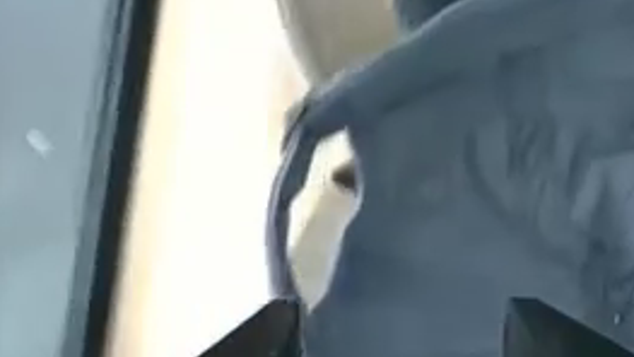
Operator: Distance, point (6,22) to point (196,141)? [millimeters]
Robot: 2196 millimetres.
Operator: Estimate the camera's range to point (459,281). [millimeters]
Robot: 257 millimetres.
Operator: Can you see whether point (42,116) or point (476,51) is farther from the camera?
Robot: Point (42,116).
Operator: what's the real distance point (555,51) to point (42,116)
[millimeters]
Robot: 2067 millimetres.
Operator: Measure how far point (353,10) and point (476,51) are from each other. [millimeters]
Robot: 107 millimetres.
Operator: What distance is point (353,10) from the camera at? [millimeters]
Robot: 334 millimetres.
